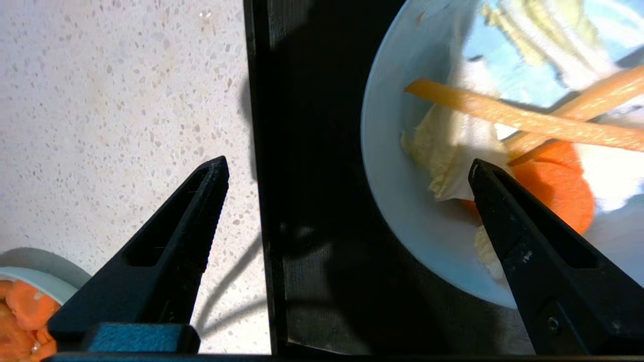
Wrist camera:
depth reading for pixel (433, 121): 13 cm.
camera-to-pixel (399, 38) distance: 10 cm.
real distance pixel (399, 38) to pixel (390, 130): 3 cm.
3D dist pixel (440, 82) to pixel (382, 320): 14 cm.
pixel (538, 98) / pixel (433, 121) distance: 4 cm.
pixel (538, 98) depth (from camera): 12 cm.
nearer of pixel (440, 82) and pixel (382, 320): Pixel (440, 82).
